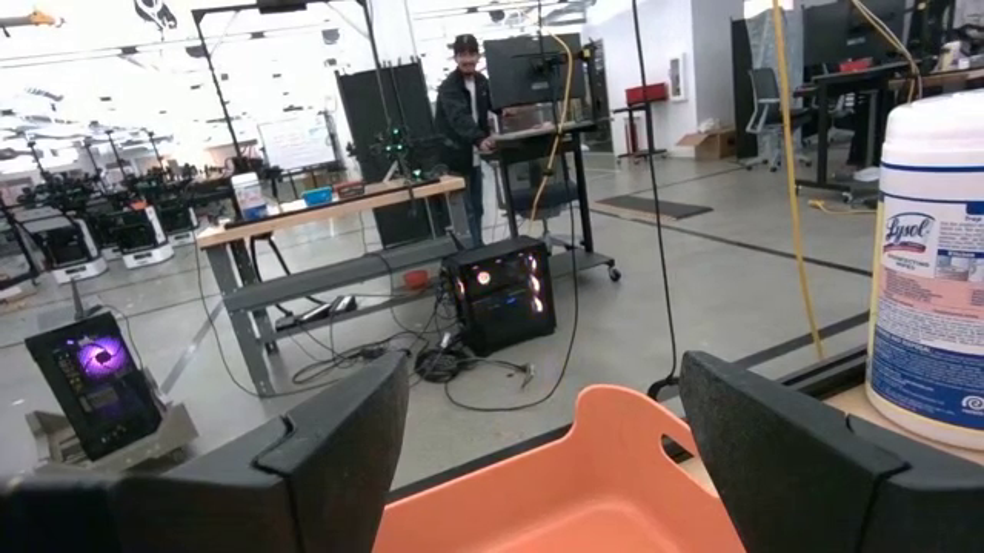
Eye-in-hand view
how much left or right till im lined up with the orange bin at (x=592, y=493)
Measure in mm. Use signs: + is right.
+52

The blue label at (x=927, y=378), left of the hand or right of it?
right

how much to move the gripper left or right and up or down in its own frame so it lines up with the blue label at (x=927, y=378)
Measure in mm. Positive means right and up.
+228, -88

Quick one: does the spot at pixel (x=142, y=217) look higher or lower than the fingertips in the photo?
higher

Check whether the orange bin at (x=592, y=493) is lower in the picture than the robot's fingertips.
yes

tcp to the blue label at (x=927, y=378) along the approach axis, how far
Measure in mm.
142

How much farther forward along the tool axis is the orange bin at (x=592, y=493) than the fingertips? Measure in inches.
6.3

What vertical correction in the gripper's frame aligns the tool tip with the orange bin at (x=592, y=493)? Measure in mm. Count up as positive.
-184

